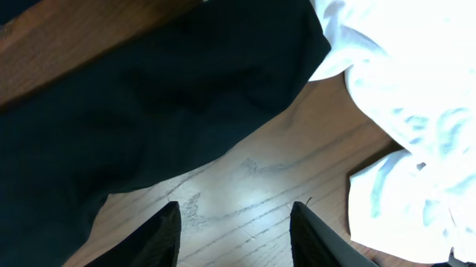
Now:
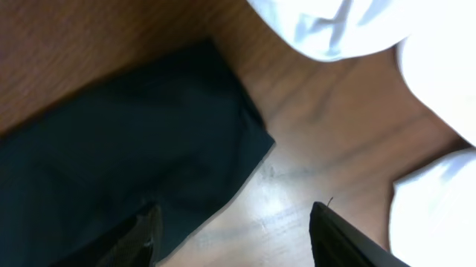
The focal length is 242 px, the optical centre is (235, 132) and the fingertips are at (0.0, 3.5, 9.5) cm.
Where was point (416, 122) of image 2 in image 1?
[362, 128]
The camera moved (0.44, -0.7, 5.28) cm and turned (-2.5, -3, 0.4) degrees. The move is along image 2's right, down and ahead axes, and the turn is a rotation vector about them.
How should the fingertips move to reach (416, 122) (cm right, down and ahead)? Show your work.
In image 1: (362, 128)
Lens distortion: small
Corrected for the turn = (362, 128) rotated by (2.5, 3, -0.4) degrees = (379, 116)
Shift in x = 379 - 416 = -37 px
Pixels from centre = 379 - 235 = 144 px
Depth = (focal length * move right - pixels from centre * move ahead) / shift = (242 * 0.44 - 144 * 5.28) / (-37) = (106.48 - 760.32) / (-37) = -653.84 / (-37) = 17.7 cm
Right of the camera ≈ 13.4 cm
Down from the camera ≈ -0.8 cm
From the fingertips = (right, down, depth) - fingertips = (13.4, -0.8, 17.7) - (0.0, 3.5, 9.5) = (13.4, -4.3, 8.2) cm
If I closed now, would that point be between the fingertips? no
